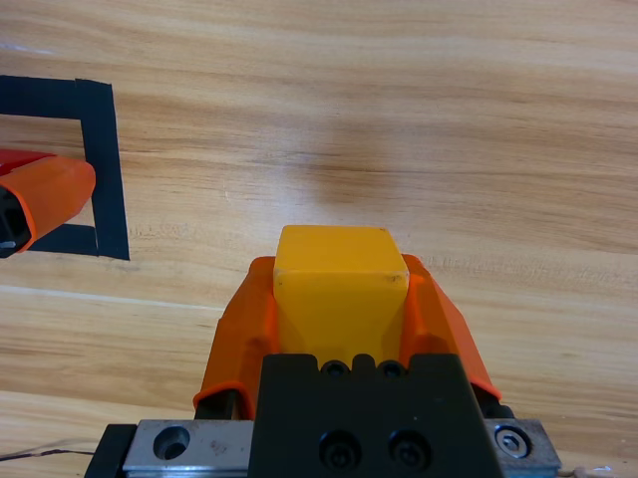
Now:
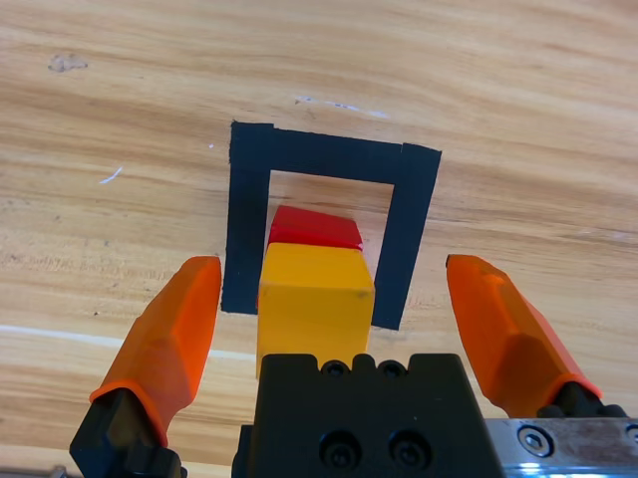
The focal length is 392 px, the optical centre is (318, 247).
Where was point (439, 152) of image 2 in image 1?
[109, 86]
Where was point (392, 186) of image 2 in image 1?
[79, 121]
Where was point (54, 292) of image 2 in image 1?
out of view
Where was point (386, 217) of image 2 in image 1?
[83, 151]
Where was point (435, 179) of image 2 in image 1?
[114, 112]
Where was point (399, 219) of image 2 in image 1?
[95, 152]
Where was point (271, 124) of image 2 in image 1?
out of view
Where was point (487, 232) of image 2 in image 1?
[179, 161]
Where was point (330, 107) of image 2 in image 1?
[0, 48]
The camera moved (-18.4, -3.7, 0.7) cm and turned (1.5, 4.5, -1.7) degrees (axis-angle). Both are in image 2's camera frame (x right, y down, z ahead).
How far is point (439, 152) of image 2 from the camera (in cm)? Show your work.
In image 1: (109, 86)
Lens distortion: small
With the camera's turn undone = (109, 86) rotated by (-1.5, -4.5, 1.7) degrees = (75, 84)
Parallax in x = 75 - 439 = -364 px
Pixels from centre = 75 - 318 = -243 px
Depth = (focal length × move right - pixels from centre × move ahead) / parallax = (392 × (-18.4) - (-243) × 0.7) / (-364) = (-7212.8 - (-170.1)) / (-364) = -7042.7 / (-364) = 19.3 cm
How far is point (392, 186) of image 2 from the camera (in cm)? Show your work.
In image 1: (79, 121)
Lens distortion: small
With the camera's turn undone = (79, 121) rotated by (-1.5, -4.5, 1.7) degrees = (41, 118)
Parallax in x = 41 - 392 = -351 px
Pixels from centre = 41 - 318 = -277 px
Depth = (focal length × move right - pixels from centre × move ahead) / parallax = (392 × (-18.4) - (-277) × 0.7) / (-351) = (-7212.8 - (-193.9)) / (-351) = -7018.9 / (-351) = 20.0 cm
